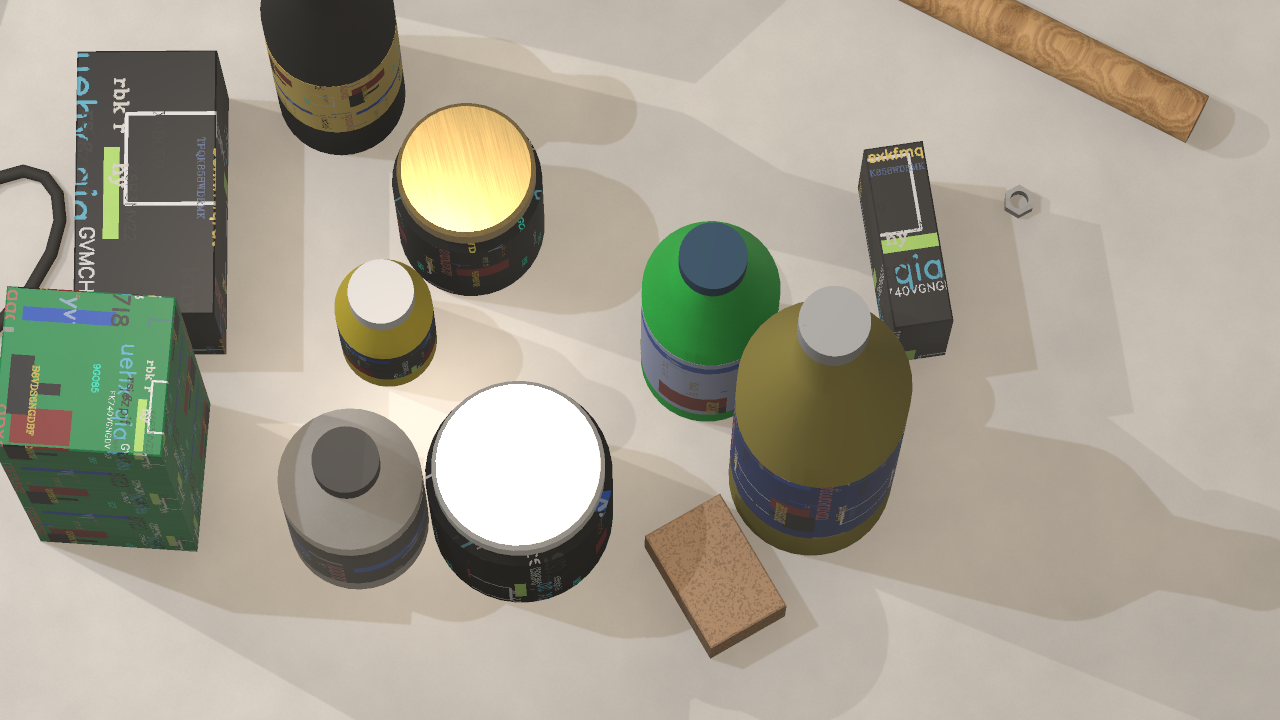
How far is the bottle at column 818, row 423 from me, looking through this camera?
7.7 ft
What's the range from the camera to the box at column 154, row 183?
8.2 ft
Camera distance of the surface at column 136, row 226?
8.2 ft
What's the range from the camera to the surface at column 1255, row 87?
8.5 ft
